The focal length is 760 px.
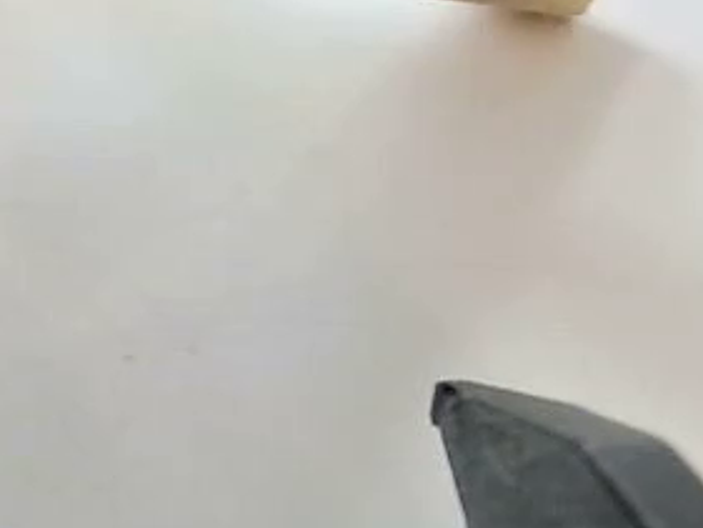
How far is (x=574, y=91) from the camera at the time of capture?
0.673 feet

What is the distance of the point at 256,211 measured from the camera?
150 millimetres

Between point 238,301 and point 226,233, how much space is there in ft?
0.054

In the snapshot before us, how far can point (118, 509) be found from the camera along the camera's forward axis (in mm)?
102

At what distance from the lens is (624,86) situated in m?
0.212

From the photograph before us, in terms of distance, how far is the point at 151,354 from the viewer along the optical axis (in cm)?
12.2

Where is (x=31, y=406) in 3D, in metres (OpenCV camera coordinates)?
(-0.049, 0.022, 0.109)

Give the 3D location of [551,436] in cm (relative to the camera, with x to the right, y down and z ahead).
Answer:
(1.9, 1.7, 7.7)

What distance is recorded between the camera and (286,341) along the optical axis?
5.15 inches

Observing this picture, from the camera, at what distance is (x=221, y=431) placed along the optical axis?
0.115m

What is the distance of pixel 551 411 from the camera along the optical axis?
8.5cm

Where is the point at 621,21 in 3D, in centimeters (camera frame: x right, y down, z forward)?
(7.0, -6.4, 23.4)

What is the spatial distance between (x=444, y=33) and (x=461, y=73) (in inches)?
0.65

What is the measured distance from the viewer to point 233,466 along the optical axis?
11.2cm
